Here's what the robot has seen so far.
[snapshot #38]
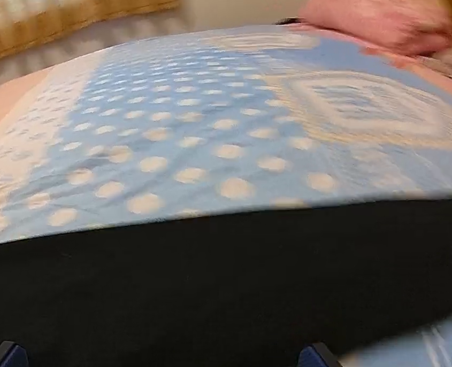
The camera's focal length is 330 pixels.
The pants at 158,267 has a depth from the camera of 235mm.
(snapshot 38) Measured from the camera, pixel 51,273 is 232mm away.
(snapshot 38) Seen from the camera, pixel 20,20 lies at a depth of 1666mm.
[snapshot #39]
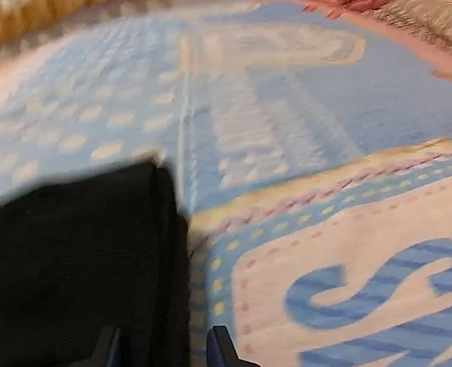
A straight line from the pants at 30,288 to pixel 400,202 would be 209mm long.
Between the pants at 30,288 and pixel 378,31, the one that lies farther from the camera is pixel 378,31.
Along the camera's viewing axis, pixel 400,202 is 176mm out.
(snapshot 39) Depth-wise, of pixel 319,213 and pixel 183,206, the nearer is pixel 319,213.
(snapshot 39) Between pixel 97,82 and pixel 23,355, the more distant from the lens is pixel 97,82.
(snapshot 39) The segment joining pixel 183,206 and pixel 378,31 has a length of 686mm.
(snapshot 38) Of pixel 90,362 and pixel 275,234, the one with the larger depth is pixel 275,234.
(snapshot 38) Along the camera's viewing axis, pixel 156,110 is 512mm out.
